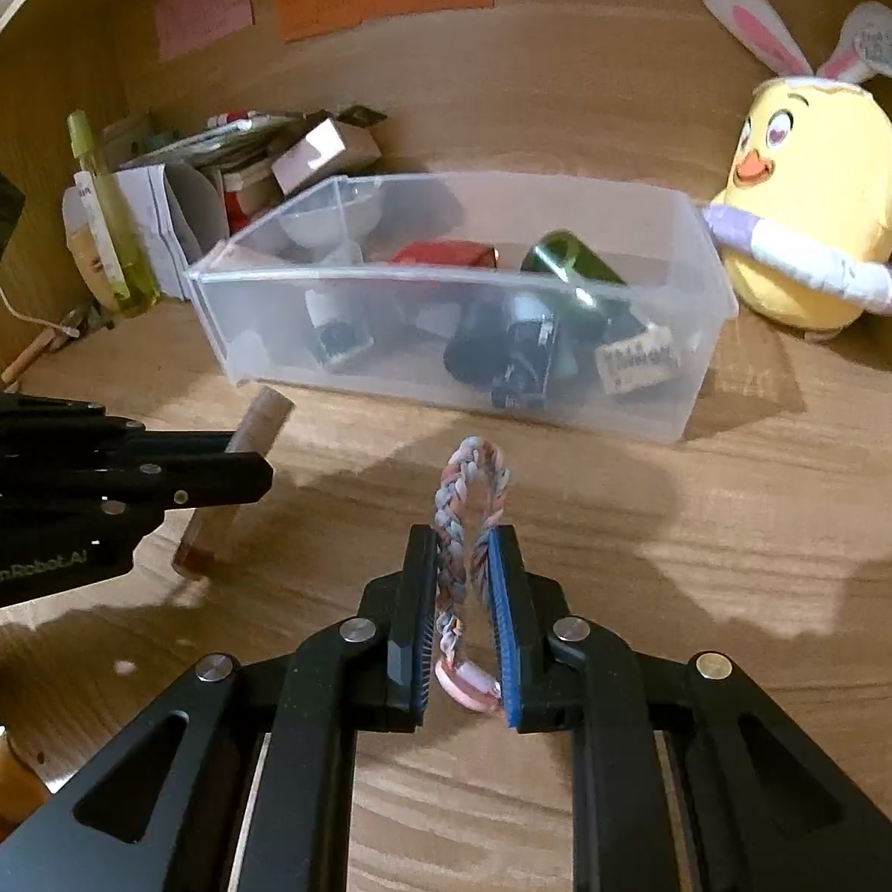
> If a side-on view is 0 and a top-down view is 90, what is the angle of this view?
about 46 deg
